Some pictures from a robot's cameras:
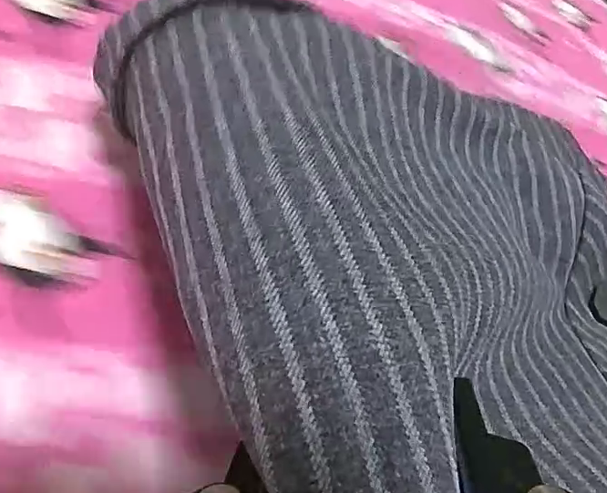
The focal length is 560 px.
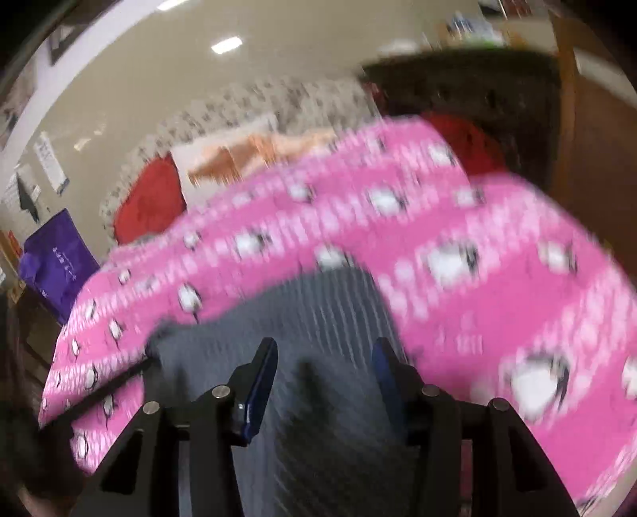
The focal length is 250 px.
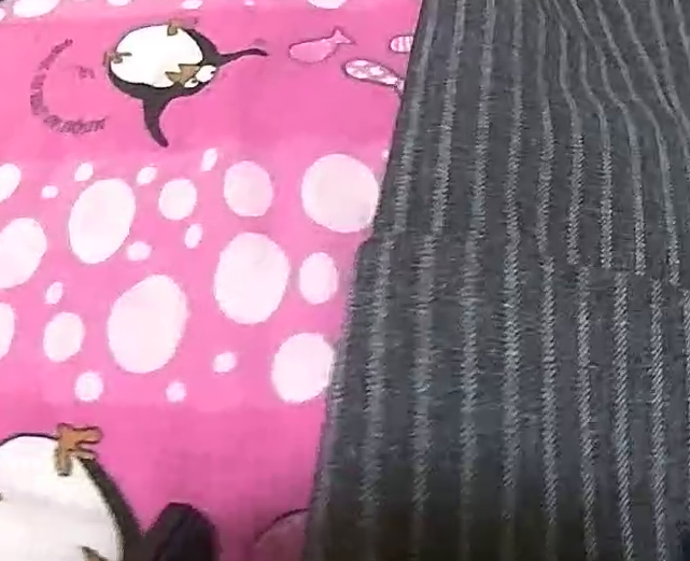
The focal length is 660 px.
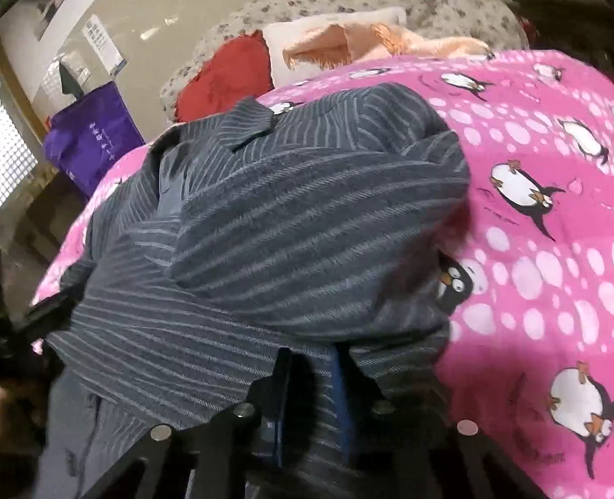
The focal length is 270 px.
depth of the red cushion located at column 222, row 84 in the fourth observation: 71 cm
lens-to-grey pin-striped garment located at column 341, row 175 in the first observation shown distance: 13 cm
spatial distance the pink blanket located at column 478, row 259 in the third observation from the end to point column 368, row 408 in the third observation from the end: 16 cm
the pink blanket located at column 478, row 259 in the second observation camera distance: 19 cm
